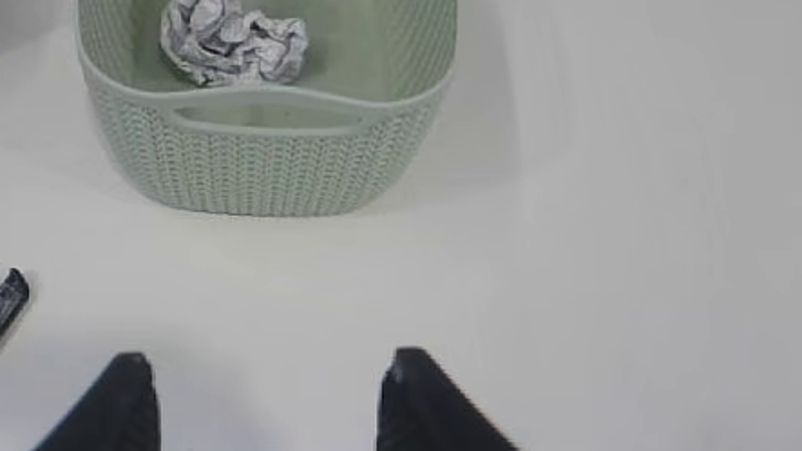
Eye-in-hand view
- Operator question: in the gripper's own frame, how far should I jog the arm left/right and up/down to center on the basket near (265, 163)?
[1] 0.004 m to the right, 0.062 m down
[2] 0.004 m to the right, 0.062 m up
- [1]
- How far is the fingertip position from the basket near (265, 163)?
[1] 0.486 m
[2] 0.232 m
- [2]
